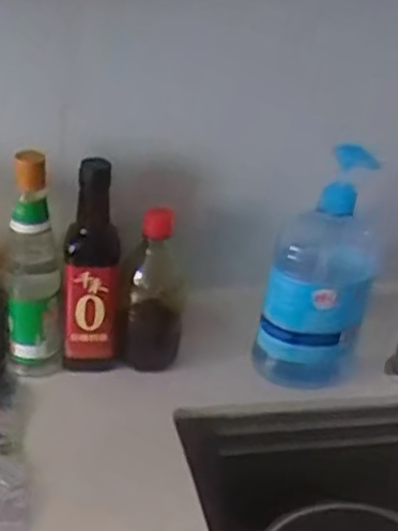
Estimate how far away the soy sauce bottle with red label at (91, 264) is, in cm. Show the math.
Endpoints: (93, 156), (91, 370)
Real size ~ 23.4 cm
Apparent size = sqrt((93 - 91)**2 + (370 - 156)**2) = 214 px
Focal length ~ 760 px
Depth = focal length * real size / apparent size = 760 * 23.4 / 214 = 83.1 cm
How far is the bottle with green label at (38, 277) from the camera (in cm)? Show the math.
Endpoints: (35, 149), (33, 376)
Real size ~ 24.5 cm
Apparent size = sqrt((35 - 33)**2 + (376 - 149)**2) = 227 px
Depth = focal length * real size / apparent size = 760 * 24.5 / 227 = 82.0 cm
